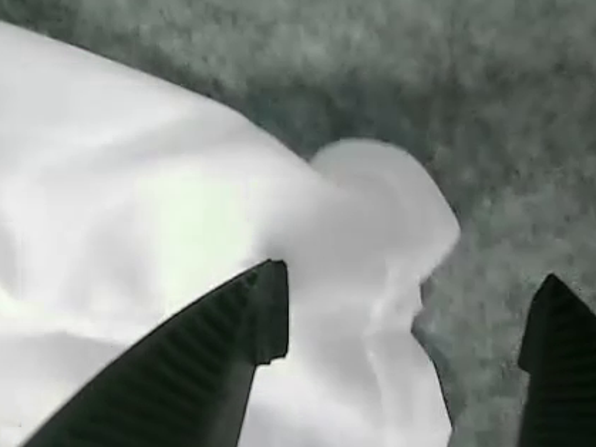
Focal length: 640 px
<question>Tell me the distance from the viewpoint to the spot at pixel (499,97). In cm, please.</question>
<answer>About 14.1 cm</answer>
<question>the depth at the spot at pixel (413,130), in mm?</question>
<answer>About 147 mm</answer>
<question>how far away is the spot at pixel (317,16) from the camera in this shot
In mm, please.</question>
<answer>About 135 mm</answer>
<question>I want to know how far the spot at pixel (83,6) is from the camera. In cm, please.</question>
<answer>About 13.8 cm</answer>
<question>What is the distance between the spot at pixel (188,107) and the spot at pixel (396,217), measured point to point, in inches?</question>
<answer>About 2.0 in</answer>
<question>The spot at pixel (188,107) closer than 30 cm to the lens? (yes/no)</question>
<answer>Yes</answer>
